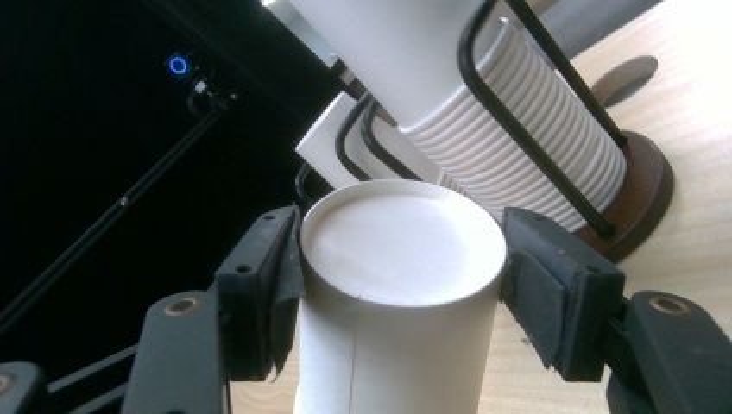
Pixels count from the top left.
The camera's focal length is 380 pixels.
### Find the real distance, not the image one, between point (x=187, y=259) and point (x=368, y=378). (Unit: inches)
About 51.5 inches apart.

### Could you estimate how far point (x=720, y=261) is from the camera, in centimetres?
Approximately 14.7 centimetres.

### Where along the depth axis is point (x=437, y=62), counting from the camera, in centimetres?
Estimated at 16.3 centimetres.

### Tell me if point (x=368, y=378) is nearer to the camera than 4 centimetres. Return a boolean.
false

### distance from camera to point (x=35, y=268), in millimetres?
About 1021 millimetres.

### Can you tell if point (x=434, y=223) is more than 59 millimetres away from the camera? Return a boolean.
true

